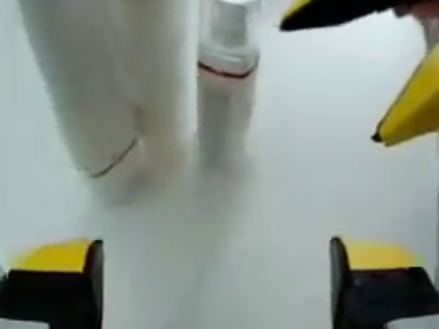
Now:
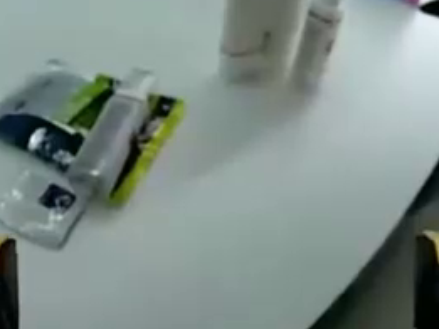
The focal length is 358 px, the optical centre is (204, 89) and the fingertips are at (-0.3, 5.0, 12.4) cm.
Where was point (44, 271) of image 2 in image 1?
out of view
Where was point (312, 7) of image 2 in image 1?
[201, 55]
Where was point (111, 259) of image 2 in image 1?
out of view
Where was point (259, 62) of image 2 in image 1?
[143, 157]
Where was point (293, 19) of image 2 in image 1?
[173, 73]
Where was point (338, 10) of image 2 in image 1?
[250, 51]
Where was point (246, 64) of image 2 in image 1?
[125, 171]
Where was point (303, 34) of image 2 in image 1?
[199, 96]
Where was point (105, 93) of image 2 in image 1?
out of view
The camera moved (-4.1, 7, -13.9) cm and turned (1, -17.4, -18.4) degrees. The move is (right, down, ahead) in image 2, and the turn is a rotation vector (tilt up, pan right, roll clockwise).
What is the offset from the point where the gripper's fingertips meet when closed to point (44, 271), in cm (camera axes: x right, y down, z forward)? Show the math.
Same point in image 1: out of view, so can't triangulate
Estimated depth ≈ 18.9 cm
Right of the camera ≈ -10.2 cm
Down from the camera ≈ 11.6 cm
From the fingertips = (right, down, depth) - fingertips = (-10.2, 11.6, 18.9) - (-0.3, 5.0, 12.4) = (-9.9, 6.6, 6.5) cm
Between the fingers? no
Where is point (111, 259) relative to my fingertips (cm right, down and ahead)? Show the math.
Same point in image 1: out of view, so can't triangulate
Estimated depth ≈ 20.3 cm
Right of the camera ≈ -5.9 cm
Down from the camera ≈ 10.8 cm
From the fingertips = (right, down, depth) - fingertips = (-5.9, 10.8, 20.3) - (-0.3, 5.0, 12.4) = (-5.6, 5.8, 7.9) cm
Between the fingers? no
